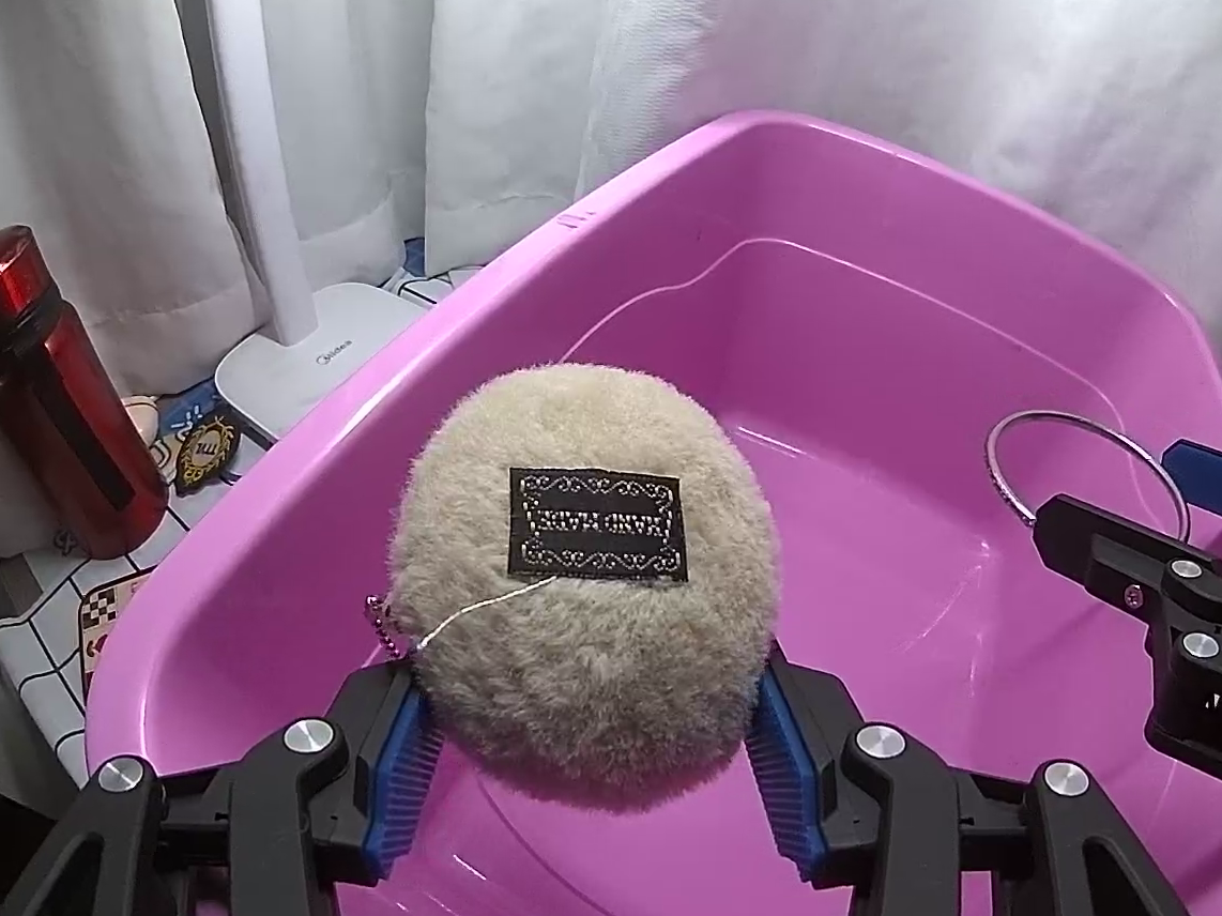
(1) When the glossy pink plastic tub located at (810,161) is moved to the black woven label, does it go right or left in the photo?
Solution: left
(2) Does the black woven label lie closer to the camera than the glossy pink plastic tub located at (810,161), or farther from it?
Solution: closer
(3) quick one: in the image, would the glossy pink plastic tub located at (810,161) go down or up to get to the black woven label?
Solution: down
(4) Quick check: is the black woven label too wide for fingers that open to 1.5 inches?
Solution: no
